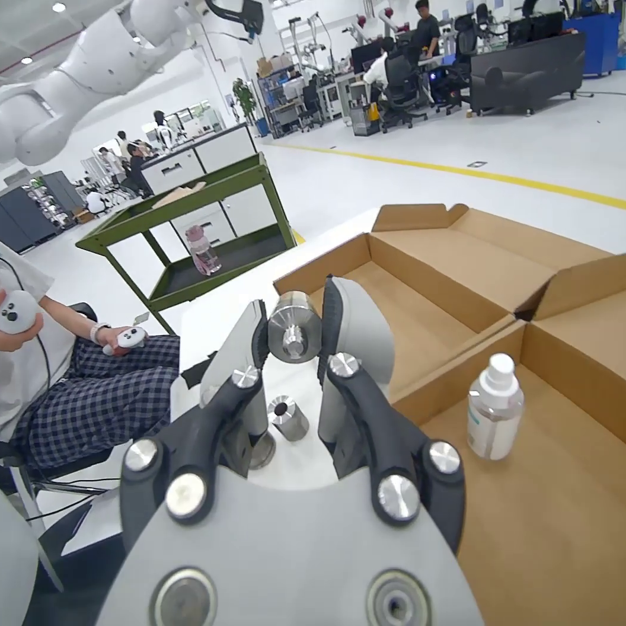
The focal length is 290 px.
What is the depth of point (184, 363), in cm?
56.2
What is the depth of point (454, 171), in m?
2.26
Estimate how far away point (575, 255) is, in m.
0.41
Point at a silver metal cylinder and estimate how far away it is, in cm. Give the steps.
Location: (284, 414)
Endpoints: (271, 400), (305, 435)
Size in pixels = √((305 - 271)² + (435 - 400)²) = 49 px
True size ≈ 6.1 cm
Depth = focal length × true size / size in pixels = 290 × 6.1 / 49 = 36.1 cm
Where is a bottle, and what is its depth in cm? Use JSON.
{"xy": [495, 398], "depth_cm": 20.4}
